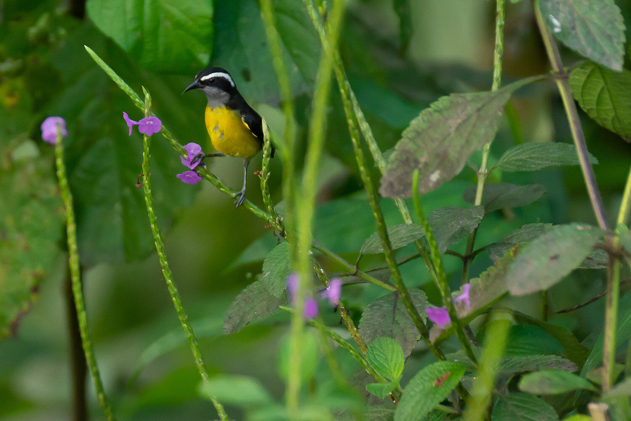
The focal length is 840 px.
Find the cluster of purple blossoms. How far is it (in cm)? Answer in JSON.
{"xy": [443, 312], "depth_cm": 45.6}
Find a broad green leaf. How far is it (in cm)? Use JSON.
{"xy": [444, 139], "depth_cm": 43.1}
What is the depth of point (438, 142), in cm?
43.0
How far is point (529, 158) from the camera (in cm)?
51.0
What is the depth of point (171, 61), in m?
0.669
